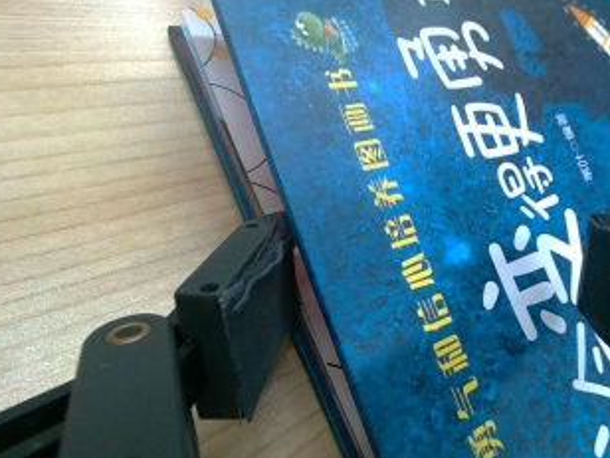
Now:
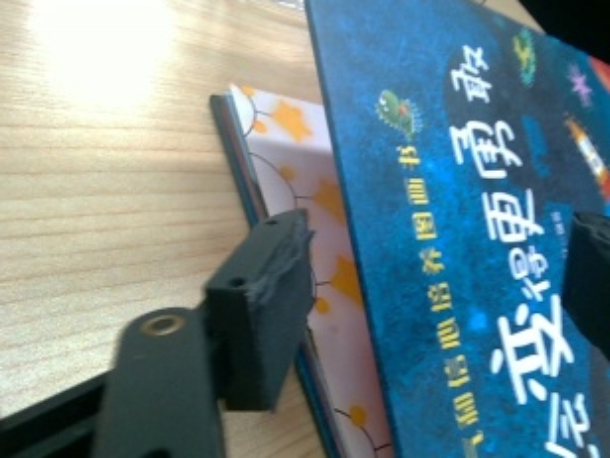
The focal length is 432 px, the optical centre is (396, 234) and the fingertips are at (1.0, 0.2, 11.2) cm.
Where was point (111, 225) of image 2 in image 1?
[38, 169]
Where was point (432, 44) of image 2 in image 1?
out of view
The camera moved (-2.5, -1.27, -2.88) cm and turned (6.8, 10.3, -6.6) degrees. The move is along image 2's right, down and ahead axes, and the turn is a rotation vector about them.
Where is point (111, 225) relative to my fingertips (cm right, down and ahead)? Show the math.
In image 1: (38, 169)
Lens distortion: small
With the camera's turn undone = (38, 169) rotated by (-6.8, -10.3, 6.6) degrees = (-99, 161)
Disparity in x = -99 - 111 = -210 px
Pixels from centre = -99 - 396 = -495 px
Depth = (focal length × move right - pixels from centre × move ahead) / disparity = (432 × (-2.5) - (-495) × (-2.88)) / (-210) = (-1080 - 1425.6) / (-210) = -2505.6 / (-210) = 11.9 cm
Right of the camera = (x - centre x) × depth / focal length = (111 - 396) × 11.9 / 432 = -7.9 cm
Down from the camera = (y - centre y) × depth / focal length = (225 - 234) × 11.9 / 432 = -0.2 cm
Offset = (right, down, depth) - fingertips = (-7.9, -0.2, 11.9) - (1.0, 0.2, 11.2) = (-8.9, -0.4, 0.7) cm
If I closed now, would that point be between the fingertips? no
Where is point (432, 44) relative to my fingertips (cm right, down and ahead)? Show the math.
In image 1: out of view, so can't triangulate
Depth ≈ 15.0 cm
Right of the camera = (x - centre x) × depth / focal length = (432 - 396) × 15.0 / 432 = 1.2 cm
Down from the camera = (y - centre y) × depth / focal length = (44 - 234) × 15.0 / 432 = -6.6 cm
Offset = (right, down, depth) - fingertips = (1.2, -6.6, 15.0) - (1.0, 0.2, 11.2) = (0.2, -6.8, 3.8) cm
If I closed now, would that point be between the fingertips? no
